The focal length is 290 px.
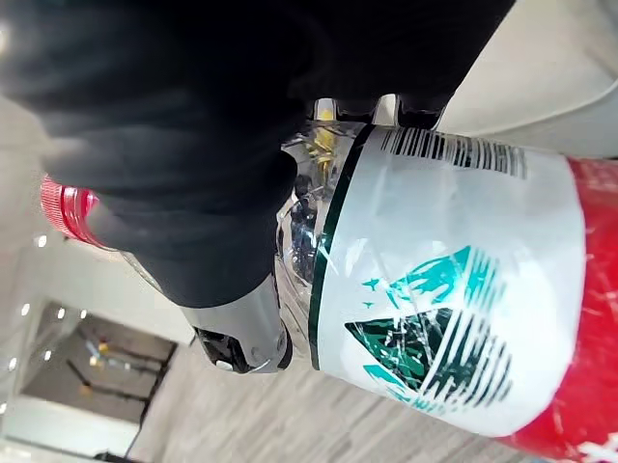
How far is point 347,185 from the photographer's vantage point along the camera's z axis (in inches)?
3.12

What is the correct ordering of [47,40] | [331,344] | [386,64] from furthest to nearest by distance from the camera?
[331,344] → [386,64] → [47,40]

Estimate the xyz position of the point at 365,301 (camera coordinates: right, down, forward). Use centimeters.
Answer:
(1.7, 1.6, 7.7)

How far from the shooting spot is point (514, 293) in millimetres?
67

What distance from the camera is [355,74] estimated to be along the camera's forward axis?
6.1cm

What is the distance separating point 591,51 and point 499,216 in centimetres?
35.9

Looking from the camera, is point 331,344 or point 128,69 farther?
point 331,344

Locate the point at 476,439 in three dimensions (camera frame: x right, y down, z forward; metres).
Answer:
(0.320, 0.362, 0.532)

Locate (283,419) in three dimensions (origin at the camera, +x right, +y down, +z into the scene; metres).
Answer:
(-0.071, 0.672, 1.105)

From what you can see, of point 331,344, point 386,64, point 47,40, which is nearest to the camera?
point 47,40

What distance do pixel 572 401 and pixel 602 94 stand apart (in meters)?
0.399

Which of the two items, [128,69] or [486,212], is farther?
[486,212]

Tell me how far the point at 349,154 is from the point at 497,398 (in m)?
0.072

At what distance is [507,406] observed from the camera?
69mm

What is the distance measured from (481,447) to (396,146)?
658 millimetres

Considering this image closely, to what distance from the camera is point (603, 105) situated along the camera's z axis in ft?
1.012

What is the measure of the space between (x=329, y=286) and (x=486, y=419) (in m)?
0.051

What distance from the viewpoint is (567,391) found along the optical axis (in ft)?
0.204

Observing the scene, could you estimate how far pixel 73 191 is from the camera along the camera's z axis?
8.9 cm

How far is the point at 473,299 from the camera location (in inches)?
2.71

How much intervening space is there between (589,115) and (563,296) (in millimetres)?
410

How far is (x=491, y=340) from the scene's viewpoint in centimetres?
6.8
